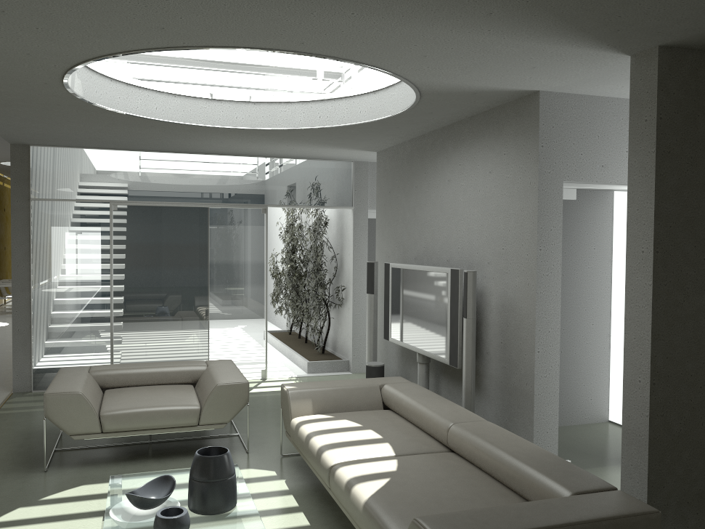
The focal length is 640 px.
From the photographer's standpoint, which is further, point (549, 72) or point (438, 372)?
point (438, 372)

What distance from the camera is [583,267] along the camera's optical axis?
15.5 ft

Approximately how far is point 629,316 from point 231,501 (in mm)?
2407

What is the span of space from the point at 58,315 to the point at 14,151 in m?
1.83

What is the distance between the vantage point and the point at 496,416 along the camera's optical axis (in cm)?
489

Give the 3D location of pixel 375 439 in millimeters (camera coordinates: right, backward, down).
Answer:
(141, -4038, 1100)

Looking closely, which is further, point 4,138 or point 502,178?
point 4,138

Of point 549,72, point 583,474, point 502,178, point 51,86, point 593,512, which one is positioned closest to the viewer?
point 593,512

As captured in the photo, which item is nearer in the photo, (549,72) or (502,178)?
(549,72)

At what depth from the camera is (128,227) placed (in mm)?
7279

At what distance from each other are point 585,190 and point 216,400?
10.5 ft

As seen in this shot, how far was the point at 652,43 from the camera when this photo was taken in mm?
3328

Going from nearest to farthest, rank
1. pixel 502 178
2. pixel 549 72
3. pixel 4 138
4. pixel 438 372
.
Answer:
pixel 549 72 < pixel 502 178 < pixel 438 372 < pixel 4 138

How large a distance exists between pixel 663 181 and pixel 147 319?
5.74m

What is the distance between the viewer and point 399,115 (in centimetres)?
525

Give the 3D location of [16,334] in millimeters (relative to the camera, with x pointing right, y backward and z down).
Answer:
(-3666, -6990, 764)

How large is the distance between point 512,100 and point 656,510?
2.98 meters

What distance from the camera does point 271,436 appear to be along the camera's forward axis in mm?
5514

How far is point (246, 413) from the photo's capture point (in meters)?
6.23

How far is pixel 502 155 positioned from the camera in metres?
4.81

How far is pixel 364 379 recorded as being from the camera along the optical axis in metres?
5.12

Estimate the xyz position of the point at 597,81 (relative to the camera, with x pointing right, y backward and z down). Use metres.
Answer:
(1.56, -4.10, -1.16)

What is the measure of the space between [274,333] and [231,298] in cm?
339
